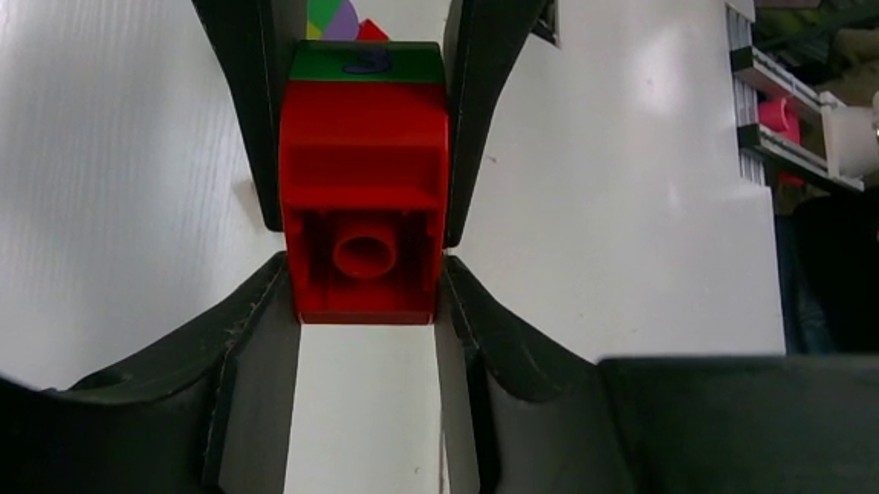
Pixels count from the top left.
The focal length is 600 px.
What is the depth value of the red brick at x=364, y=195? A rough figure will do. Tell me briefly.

12cm or so.

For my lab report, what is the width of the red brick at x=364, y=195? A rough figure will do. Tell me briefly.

About 3cm across.

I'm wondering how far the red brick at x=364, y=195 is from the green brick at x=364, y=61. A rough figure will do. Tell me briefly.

Close to 3cm.

